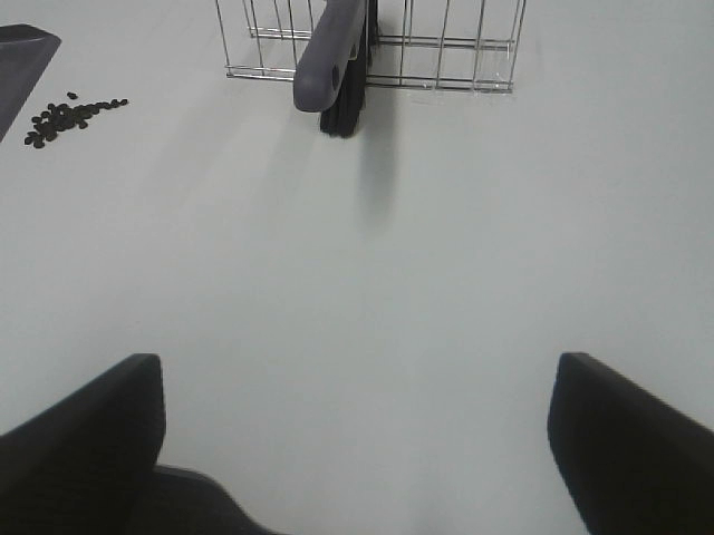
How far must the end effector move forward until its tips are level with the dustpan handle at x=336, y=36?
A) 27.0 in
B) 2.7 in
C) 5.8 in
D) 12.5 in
D
